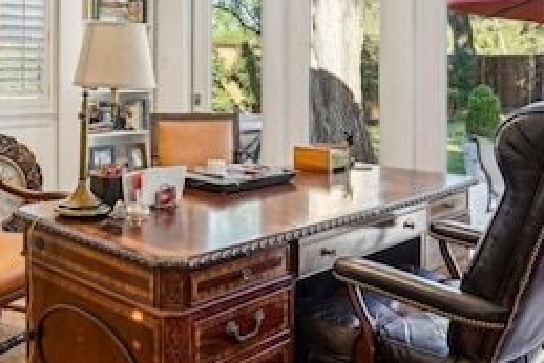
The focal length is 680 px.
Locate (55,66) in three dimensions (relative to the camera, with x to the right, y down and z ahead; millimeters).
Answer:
(-1559, -834, 4761)

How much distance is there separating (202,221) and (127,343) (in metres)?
0.41

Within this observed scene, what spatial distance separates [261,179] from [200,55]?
8.44 feet

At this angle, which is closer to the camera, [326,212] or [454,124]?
[326,212]

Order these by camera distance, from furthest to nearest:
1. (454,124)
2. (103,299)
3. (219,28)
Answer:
1. (219,28)
2. (454,124)
3. (103,299)

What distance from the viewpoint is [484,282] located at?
5.67 feet

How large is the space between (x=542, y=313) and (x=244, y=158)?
291cm

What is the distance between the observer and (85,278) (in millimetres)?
1947

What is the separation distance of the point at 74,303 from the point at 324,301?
799mm

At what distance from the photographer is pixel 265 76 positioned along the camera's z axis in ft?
14.7

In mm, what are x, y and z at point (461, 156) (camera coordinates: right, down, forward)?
(999, -149, 3677)

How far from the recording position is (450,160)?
12.1 ft

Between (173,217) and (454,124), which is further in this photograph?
(454,124)

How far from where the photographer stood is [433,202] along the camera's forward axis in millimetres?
2553

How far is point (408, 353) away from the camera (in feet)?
6.36

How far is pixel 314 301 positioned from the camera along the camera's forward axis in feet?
7.57

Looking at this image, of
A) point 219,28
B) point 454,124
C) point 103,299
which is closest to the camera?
point 103,299

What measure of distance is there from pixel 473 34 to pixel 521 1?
30 centimetres

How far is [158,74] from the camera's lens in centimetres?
518

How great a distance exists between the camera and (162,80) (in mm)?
5146

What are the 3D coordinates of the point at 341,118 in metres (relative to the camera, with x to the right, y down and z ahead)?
(0.42, -0.40, 4.18)

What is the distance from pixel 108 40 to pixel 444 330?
136 cm

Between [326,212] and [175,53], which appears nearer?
[326,212]
